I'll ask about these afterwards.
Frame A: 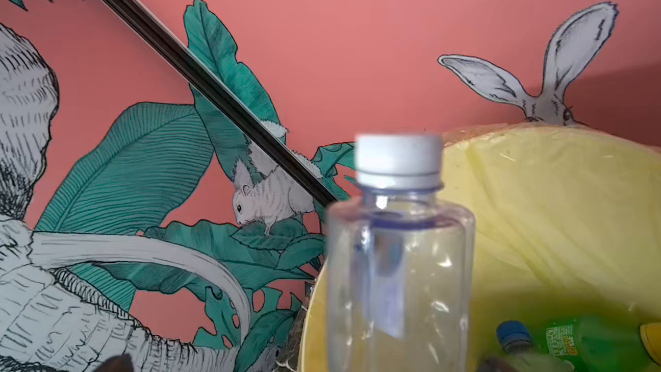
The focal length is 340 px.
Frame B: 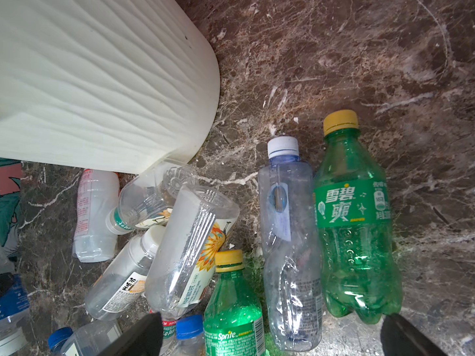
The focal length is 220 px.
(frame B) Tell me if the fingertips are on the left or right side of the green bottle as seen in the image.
left
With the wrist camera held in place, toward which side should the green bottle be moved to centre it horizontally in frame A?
left
